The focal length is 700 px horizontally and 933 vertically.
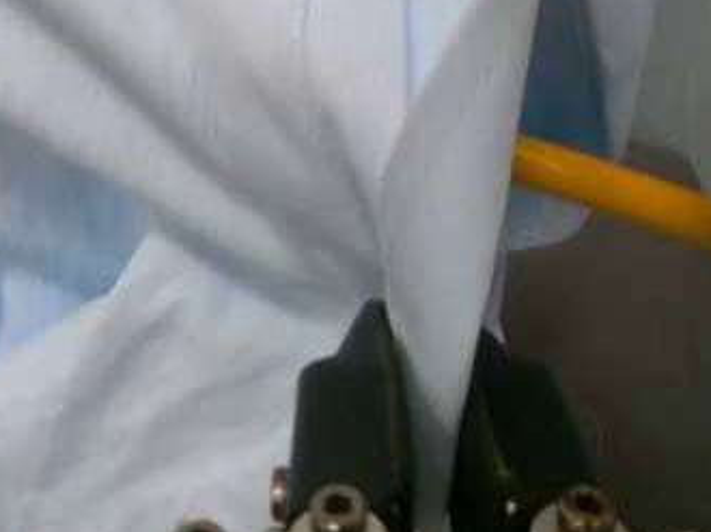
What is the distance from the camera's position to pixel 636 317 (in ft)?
1.73

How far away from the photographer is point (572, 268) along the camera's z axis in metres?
0.55

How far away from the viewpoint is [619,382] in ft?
1.64

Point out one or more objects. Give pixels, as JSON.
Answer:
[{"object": "light blue shirt", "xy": [78, 162]}]

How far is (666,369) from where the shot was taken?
510mm

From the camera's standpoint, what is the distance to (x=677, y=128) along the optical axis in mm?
627

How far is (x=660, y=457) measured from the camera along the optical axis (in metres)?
0.47

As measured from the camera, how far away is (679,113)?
0.62 meters

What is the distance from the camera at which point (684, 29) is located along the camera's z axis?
594 millimetres
